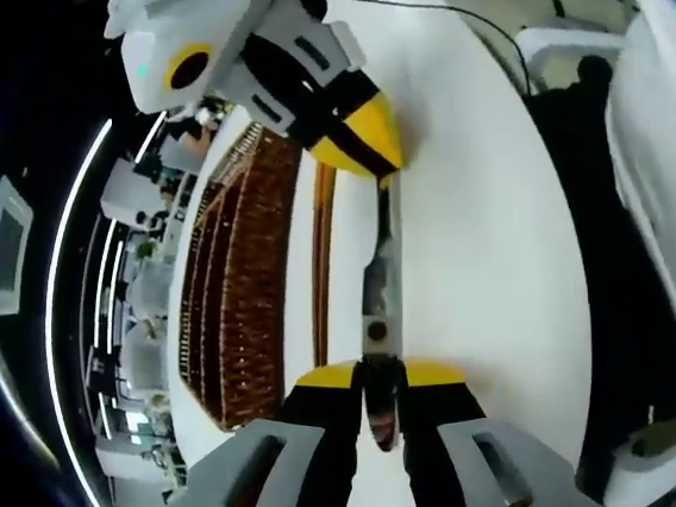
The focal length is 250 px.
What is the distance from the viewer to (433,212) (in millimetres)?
125

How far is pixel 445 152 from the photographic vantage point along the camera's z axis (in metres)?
0.127

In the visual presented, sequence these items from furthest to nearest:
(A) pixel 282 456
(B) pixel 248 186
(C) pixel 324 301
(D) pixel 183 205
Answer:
(D) pixel 183 205, (B) pixel 248 186, (C) pixel 324 301, (A) pixel 282 456

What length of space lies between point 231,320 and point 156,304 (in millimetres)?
2117

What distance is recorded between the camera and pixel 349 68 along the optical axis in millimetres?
103

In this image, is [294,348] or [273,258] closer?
[294,348]

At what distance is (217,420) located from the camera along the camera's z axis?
16.4 cm

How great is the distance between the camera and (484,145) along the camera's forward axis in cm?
11.0

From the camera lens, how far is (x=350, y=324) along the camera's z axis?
147mm

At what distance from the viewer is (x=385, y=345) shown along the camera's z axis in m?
0.119

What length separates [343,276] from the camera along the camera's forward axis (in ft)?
0.530

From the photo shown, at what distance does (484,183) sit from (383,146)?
60 mm

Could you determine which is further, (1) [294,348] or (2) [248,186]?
(2) [248,186]

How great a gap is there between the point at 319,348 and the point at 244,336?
65mm

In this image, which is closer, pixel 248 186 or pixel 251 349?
pixel 251 349

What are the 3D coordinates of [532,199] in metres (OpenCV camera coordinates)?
(0.086, -0.025, 0.087)

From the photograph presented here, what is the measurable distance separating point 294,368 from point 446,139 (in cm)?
18.9

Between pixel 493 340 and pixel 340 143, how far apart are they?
13.0cm

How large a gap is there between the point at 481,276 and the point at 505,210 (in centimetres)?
3.3

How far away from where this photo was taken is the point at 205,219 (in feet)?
1.100

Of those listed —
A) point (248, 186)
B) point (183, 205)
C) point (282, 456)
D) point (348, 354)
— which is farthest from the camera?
point (183, 205)

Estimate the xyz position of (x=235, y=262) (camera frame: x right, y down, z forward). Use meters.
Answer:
(-0.083, 0.007, 0.191)

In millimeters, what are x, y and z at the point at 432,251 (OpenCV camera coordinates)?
(47, -1, 120)
